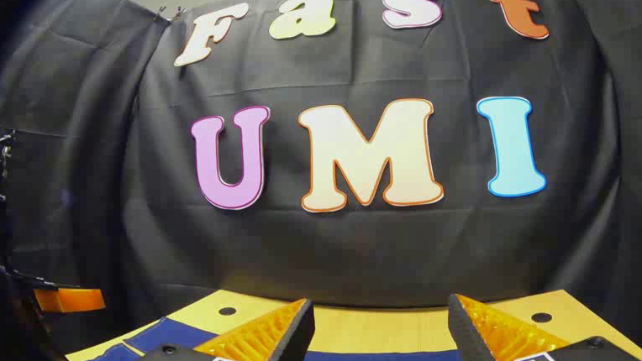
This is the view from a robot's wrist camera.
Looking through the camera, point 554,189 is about 0.552 m away.
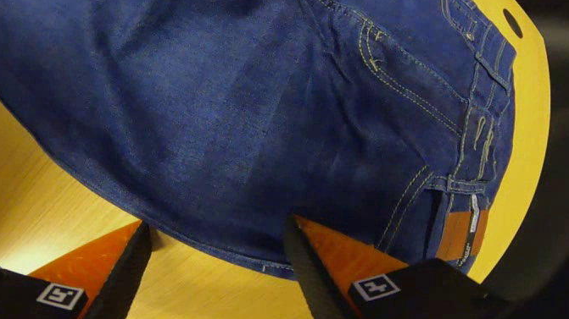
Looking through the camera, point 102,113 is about 0.136 m away.
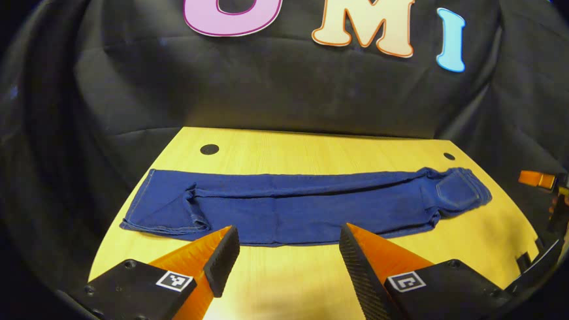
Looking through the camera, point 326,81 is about 0.524 m away.
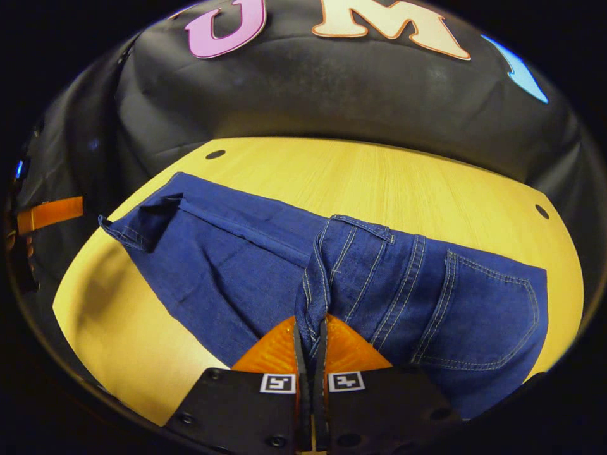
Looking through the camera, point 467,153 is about 0.368 m away.
